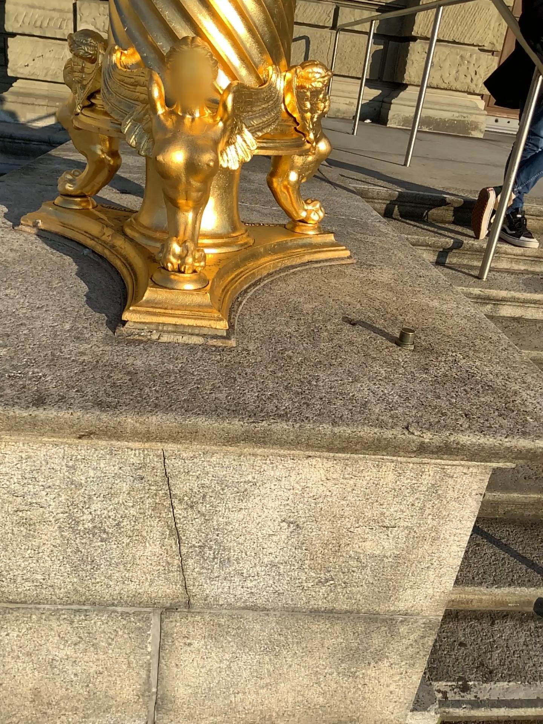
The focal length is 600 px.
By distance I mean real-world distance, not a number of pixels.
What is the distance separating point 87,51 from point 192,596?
4.09 feet

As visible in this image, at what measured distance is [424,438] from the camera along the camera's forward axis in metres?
0.94

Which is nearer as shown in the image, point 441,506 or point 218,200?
point 441,506

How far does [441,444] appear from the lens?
0.95m

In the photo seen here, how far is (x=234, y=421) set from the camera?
909 millimetres

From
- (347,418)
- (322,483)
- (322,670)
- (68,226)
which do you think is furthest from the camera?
(68,226)

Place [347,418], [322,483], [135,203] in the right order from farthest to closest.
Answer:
[135,203] → [322,483] → [347,418]

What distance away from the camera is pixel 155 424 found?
2.94 feet

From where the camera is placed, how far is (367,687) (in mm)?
1398

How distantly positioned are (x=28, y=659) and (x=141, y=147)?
3.61 feet

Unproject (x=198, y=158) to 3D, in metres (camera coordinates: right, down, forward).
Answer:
(-0.13, -0.35, 1.07)

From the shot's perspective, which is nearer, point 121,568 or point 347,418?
point 347,418

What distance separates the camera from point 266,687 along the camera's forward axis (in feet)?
4.48

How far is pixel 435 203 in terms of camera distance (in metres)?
3.20

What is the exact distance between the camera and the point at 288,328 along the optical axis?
4.00 ft

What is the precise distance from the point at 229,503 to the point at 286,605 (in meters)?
0.30

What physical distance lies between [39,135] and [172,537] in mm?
1923

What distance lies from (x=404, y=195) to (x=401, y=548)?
94.3 inches

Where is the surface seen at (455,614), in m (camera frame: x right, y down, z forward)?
(0.59, 0.82, 1.90)

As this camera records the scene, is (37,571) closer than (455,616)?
Yes

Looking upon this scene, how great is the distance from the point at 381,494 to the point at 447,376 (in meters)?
0.26

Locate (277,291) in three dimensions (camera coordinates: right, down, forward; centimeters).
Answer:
(2, -15, 140)

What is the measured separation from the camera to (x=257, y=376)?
1024mm
